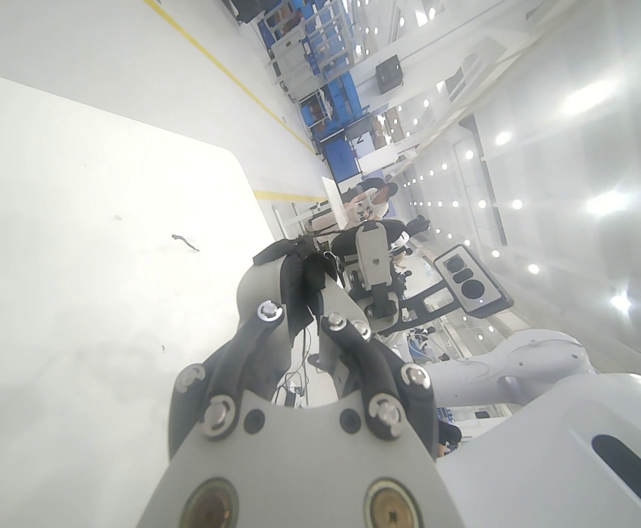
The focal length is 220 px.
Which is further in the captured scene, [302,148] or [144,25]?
[302,148]

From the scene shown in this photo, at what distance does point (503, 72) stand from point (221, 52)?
7136 mm

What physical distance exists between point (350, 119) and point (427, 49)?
2.312m

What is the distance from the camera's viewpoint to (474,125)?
21.524ft

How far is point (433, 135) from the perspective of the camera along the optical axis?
22.994 feet

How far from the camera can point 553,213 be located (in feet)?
17.270

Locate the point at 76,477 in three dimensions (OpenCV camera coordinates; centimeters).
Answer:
(-22.9, 21.2, 22.0)

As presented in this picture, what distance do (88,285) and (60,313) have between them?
0.041 meters

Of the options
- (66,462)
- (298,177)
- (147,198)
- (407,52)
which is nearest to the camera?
(66,462)

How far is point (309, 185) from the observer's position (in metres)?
4.427

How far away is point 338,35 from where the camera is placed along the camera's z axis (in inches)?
192.16

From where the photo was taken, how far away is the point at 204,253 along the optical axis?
1.555 ft

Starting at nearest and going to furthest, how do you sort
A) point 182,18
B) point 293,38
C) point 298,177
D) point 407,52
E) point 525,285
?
point 182,18 < point 298,177 < point 293,38 < point 407,52 < point 525,285

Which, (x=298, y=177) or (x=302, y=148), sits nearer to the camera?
(x=298, y=177)

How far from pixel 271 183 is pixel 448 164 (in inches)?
269.18

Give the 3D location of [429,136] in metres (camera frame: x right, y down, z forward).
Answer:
(3.787, -3.945, 6.975)

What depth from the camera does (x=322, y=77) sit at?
5350 millimetres

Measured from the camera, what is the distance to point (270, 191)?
263.4 cm

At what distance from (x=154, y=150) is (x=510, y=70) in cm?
862.8

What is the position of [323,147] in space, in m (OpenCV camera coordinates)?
(0.451, -3.451, 6.708)

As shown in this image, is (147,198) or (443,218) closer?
(147,198)

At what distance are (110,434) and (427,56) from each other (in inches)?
325.88

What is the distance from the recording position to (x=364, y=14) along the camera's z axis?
5.704 meters
